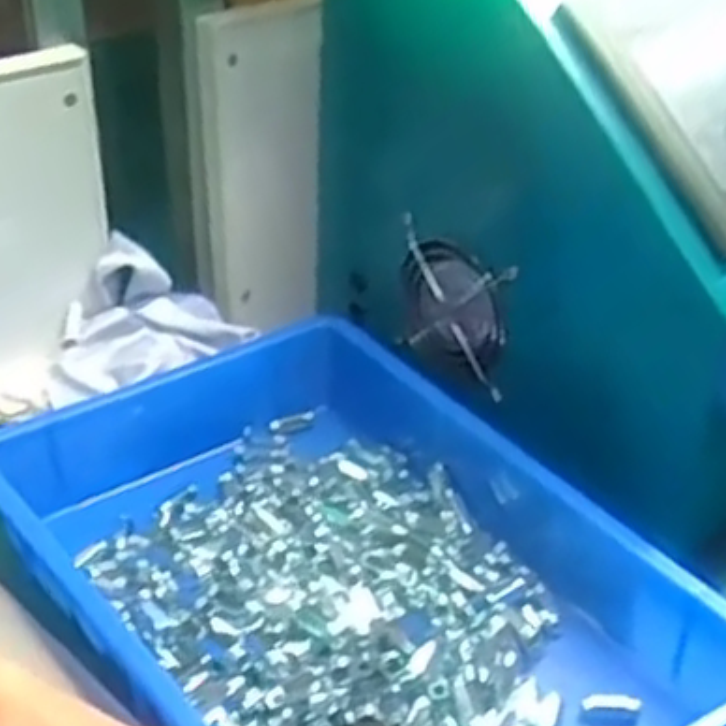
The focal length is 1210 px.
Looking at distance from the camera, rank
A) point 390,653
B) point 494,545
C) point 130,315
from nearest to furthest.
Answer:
point 390,653 < point 494,545 < point 130,315

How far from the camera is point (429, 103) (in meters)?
0.673

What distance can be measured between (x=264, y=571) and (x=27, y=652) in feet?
0.390

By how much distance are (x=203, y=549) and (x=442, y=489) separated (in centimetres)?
13.8

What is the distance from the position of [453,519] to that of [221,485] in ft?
0.450

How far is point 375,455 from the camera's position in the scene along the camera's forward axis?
2.301 ft

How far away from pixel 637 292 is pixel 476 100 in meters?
0.132

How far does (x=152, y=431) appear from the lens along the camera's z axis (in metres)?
0.698

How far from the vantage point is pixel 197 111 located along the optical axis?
28.96 inches

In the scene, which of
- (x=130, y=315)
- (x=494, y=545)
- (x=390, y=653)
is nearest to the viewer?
(x=390, y=653)

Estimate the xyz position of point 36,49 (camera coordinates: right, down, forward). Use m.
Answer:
(-0.174, -0.166, 0.667)

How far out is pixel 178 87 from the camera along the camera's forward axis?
73.3 cm

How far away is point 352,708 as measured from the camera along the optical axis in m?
0.531

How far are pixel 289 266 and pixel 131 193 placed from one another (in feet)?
0.362

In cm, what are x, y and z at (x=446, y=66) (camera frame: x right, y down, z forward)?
(4.4, -15.4, 64.9)

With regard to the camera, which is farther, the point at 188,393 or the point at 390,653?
the point at 188,393

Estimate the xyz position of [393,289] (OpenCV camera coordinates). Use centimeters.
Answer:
(1.9, -4.4, 72.9)

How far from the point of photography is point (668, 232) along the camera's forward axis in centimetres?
57.0

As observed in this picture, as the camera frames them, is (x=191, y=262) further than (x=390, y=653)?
Yes

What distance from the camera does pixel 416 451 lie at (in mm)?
710

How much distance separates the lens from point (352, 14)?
0.693 metres

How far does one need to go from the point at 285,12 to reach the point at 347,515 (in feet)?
0.957

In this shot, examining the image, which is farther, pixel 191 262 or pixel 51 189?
pixel 191 262
